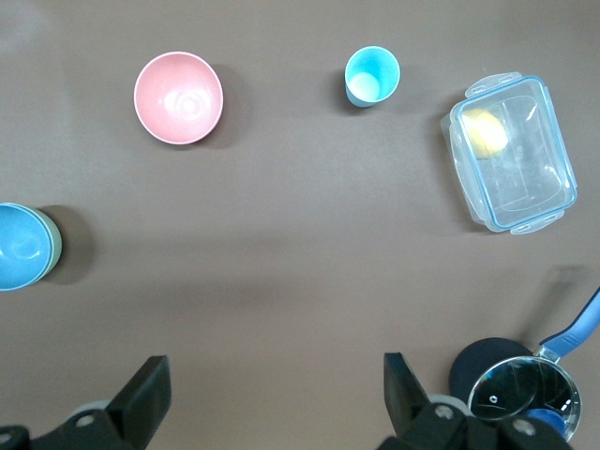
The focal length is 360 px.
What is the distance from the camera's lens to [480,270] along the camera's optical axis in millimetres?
620

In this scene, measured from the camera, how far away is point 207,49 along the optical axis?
0.585 meters

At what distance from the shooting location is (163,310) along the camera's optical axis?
0.633m

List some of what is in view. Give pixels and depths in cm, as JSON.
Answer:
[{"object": "blue bowl", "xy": [19, 258], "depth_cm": 60.4}]

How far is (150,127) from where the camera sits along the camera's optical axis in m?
0.560

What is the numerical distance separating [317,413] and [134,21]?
73.8 cm

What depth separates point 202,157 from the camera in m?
0.604

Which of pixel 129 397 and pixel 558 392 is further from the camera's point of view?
pixel 558 392

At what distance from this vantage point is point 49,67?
59.2 centimetres

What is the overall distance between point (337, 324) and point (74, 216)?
0.490 metres

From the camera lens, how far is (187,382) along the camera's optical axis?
25.47 inches

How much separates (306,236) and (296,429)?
13.96 inches

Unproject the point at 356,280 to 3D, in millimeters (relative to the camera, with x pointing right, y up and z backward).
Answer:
(93, -93, -623)

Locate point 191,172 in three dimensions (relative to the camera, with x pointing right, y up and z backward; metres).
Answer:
(-0.185, 0.090, -0.607)

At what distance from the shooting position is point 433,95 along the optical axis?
23.22 inches

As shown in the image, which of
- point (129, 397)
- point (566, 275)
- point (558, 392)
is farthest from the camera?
point (566, 275)

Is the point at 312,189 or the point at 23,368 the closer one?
the point at 312,189

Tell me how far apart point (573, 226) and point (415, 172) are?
28.4 centimetres
